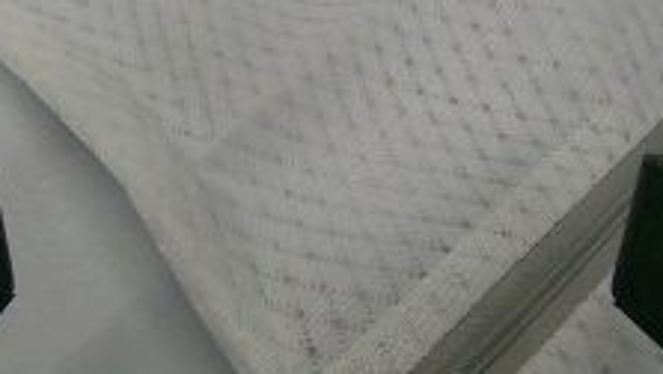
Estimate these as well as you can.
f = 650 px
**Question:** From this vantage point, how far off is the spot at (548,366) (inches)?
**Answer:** 5.0 inches

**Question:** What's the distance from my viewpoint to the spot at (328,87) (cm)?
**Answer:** 15.2 centimeters

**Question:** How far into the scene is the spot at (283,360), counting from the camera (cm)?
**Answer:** 12.4 centimeters

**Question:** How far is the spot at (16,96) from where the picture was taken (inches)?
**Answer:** 5.7 inches

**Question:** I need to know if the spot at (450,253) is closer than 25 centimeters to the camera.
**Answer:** Yes

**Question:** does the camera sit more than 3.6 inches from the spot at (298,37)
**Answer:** Yes

